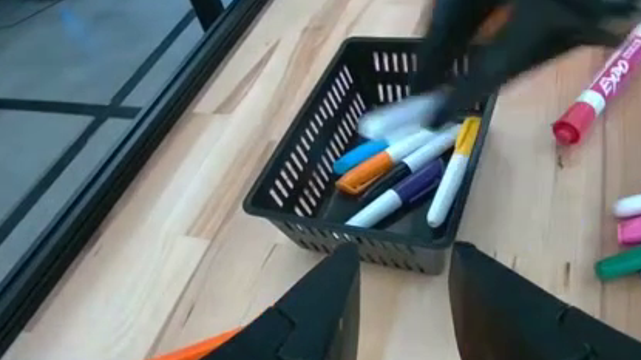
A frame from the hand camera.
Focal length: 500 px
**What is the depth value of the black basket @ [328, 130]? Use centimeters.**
32.2 cm

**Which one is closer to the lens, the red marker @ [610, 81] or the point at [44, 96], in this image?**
the red marker @ [610, 81]

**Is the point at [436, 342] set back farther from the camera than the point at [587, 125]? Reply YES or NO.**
NO

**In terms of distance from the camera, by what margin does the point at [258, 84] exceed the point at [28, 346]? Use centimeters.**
12.1 cm

